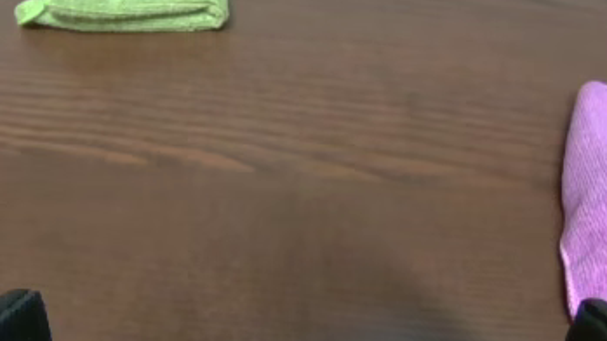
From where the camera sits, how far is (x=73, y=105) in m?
0.360

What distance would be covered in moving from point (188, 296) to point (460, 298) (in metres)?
0.128

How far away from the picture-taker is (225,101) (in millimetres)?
370

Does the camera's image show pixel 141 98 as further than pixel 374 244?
Yes

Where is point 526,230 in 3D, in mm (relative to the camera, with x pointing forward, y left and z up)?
(305, -119, -32)

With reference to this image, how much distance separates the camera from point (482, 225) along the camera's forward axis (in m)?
0.306

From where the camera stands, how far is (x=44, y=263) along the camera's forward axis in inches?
10.89

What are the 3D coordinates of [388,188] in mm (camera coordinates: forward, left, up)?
(322, -48, -10)

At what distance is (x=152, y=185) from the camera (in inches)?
12.44

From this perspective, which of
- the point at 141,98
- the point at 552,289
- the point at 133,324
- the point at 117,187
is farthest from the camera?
the point at 141,98

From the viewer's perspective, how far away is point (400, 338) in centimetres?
25.8

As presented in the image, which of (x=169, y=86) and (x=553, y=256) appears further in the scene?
(x=169, y=86)

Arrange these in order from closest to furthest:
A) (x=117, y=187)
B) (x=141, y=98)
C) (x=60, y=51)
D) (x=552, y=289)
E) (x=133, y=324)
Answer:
(x=133, y=324) → (x=552, y=289) → (x=117, y=187) → (x=141, y=98) → (x=60, y=51)

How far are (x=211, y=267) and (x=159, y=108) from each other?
0.423ft

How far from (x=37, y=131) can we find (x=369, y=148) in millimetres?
202

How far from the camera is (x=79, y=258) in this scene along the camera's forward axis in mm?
280

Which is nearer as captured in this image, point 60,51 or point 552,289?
point 552,289

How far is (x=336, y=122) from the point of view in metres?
0.360

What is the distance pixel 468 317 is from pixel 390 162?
0.104m

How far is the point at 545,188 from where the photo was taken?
0.327 metres

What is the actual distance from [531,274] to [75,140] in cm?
26.5

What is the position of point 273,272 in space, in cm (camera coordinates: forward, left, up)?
(28.0, 1.4, -4.9)

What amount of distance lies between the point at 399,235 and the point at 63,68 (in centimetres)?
25.6
